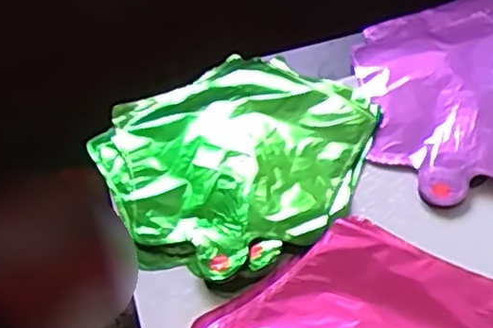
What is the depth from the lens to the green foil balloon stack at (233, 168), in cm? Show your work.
Edge pixels: (122, 221), (375, 104)
Real size parallel to the image plane ≈ 25.6 cm
Apparent size = √((375 - 122)² + (221 - 104)²) = 279 px
Focal length ≈ 650 px
Distance from the camera = focal length × real size / apparent size = 650 × 25.6 / 279 = 59.6 cm
